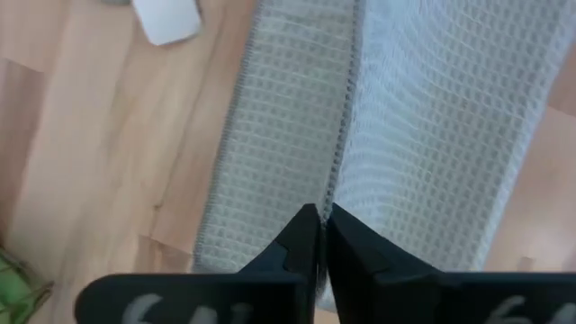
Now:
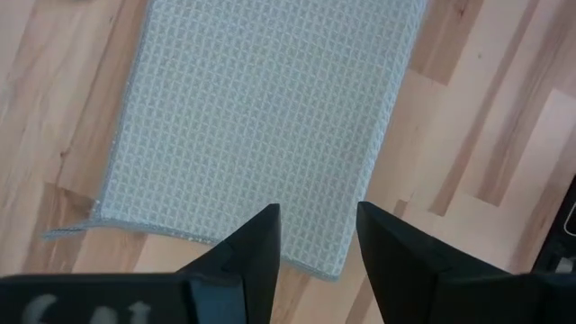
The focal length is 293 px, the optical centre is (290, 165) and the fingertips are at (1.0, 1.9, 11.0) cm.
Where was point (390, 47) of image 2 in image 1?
[519, 91]
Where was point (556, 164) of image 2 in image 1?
out of view
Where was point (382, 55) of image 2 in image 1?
[511, 100]
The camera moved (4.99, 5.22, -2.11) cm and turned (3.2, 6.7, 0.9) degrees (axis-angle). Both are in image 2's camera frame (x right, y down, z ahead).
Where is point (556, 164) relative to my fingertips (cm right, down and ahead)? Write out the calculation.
In image 1: out of view, so can't triangulate
Depth by eye ≈ 25.0 cm
Right of the camera ≈ 23.0 cm
Down from the camera ≈ -0.1 cm
From the fingertips = (right, down, depth) - fingertips = (23.0, -0.1, 25.0) - (1.0, 1.9, 11.0) = (22.0, -2.0, 14.0) cm
Between the fingers? no
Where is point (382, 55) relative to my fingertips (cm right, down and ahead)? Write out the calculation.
In image 1: (511, 100)
Lens distortion: small
Without the rotation = (511, 100) rotated by (-3.2, -6.7, -0.9) degrees = (459, 118)
Shift in x = 459 - 382 = 77 px
Pixels from centre = 459 - 290 = 169 px
Depth = (focal length × move right - pixels from centre × move ahead) / shift = (293 × 4.99 - 169 × (-2.11)) / 77 = (1462.07 - (-356.59)) / 77 = 1818.66 / 77 = 23.6 cm
Right of the camera = (x - centre x) × depth / focal length = (382 - 290) × 23.6 / 293 = 7.4 cm
Down from the camera = (y - centre y) × depth / focal length = (55 - 165) × 23.6 / 293 = -8.9 cm
From the fingertips = (right, down, depth) - fingertips = (7.4, -8.9, 23.6) - (1.0, 1.9, 11.0) = (6.4, -10.8, 12.6) cm
Between the fingers? no
